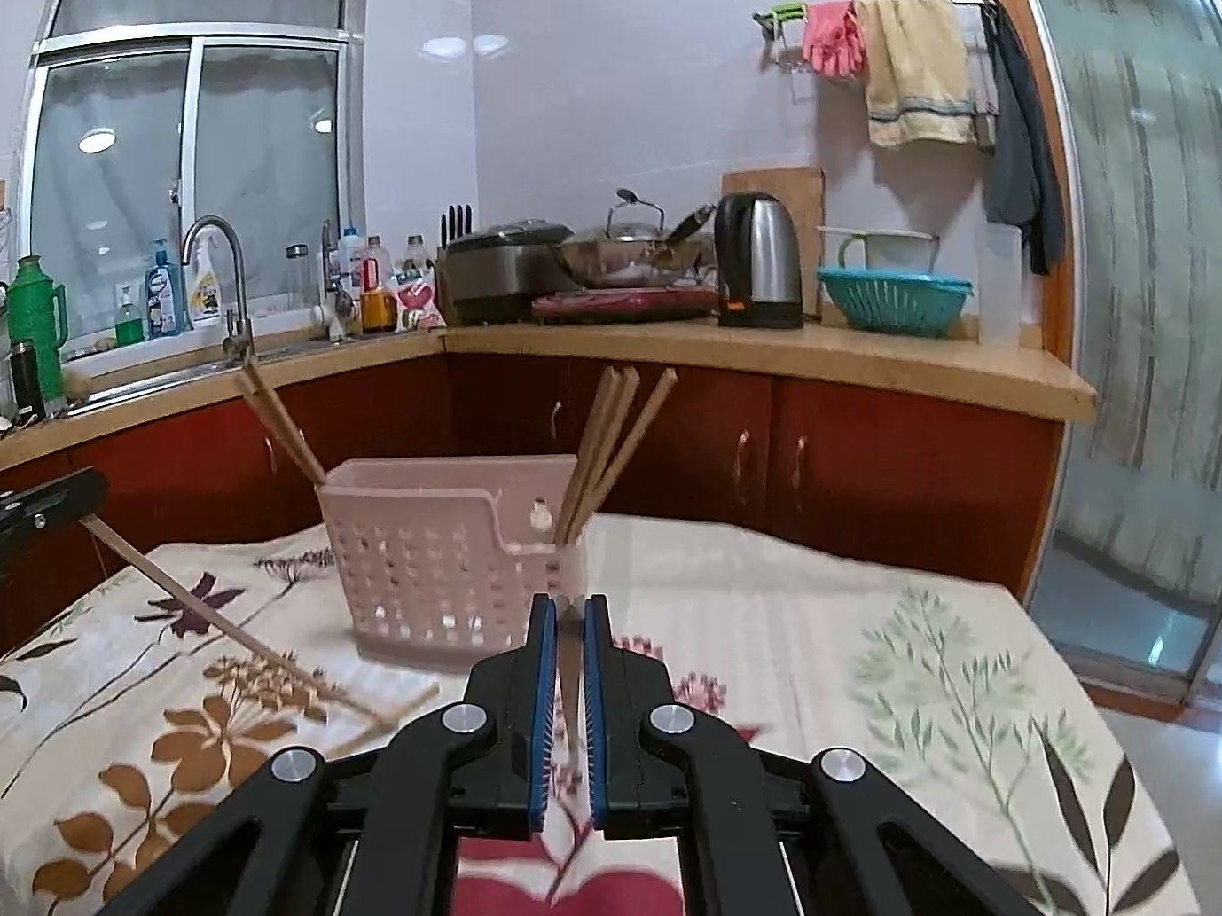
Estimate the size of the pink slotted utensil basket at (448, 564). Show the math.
Physical size ≈ 15.8 cm
Edge pixels: (449, 458), (454, 671)
Size in pixels = √((454 − 449)² + (671 − 458)²) = 213 px
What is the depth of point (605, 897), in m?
0.208
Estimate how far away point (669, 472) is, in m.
0.817
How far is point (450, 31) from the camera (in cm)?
146.2
